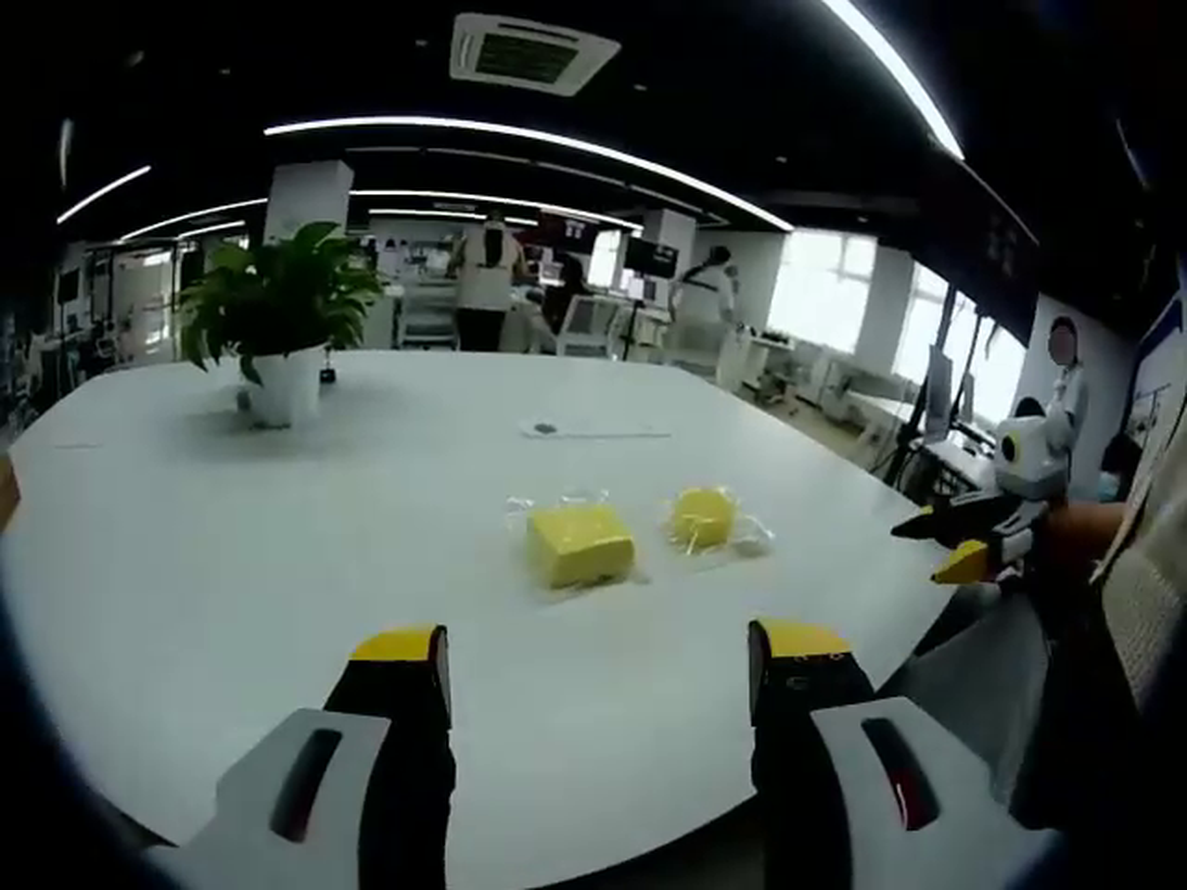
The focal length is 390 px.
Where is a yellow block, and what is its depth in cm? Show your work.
Location: (579, 546)
Endpoints: (528, 550), (632, 538)
Size in the image = √((632 − 528)² + (550 − 538)²) = 105 px
Actual size ≈ 10.1 cm
Depth = focal length × actual size / size in the image = 390 × 10.1 / 105 = 37.5 cm
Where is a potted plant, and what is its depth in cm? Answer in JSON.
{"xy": [282, 301], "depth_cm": 40.2}
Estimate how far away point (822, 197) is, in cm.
358.5
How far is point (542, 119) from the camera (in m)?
3.086
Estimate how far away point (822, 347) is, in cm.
463.4
